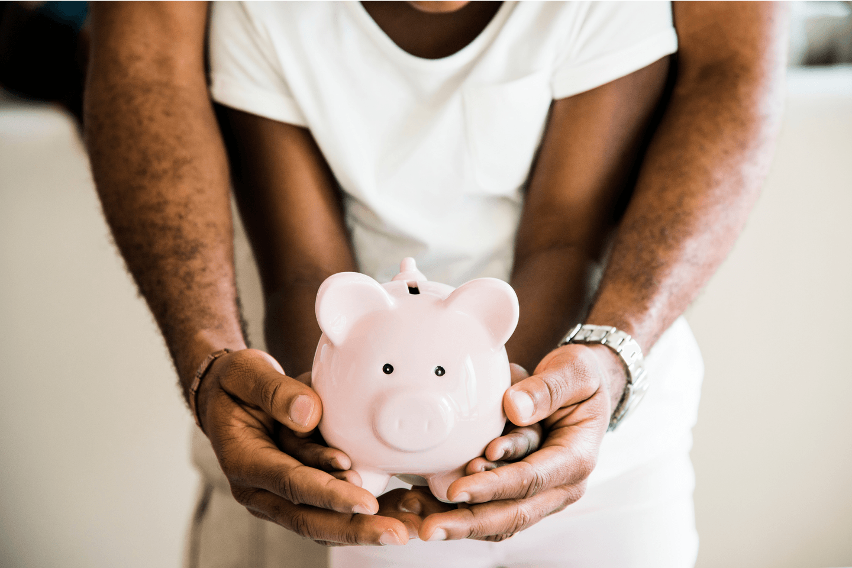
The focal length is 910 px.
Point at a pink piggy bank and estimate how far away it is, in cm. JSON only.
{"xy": [412, 374], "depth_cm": 50.6}
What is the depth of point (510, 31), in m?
0.757
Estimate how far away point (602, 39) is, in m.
0.764
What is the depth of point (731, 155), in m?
0.789
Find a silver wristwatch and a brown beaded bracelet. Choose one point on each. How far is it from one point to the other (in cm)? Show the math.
Silver wristwatch: at (625, 355), depth: about 67.1 cm
Brown beaded bracelet: at (197, 382), depth: about 64.7 cm
Difference in the image plane: about 31.1 cm
Depth difference = 67.1 - 64.7 = 2.4 cm
Total distance = sqrt(difference in the image plane^2 + depth difference^2) = sqrt(31.1^2 + 2.4^2) = 31.2 cm
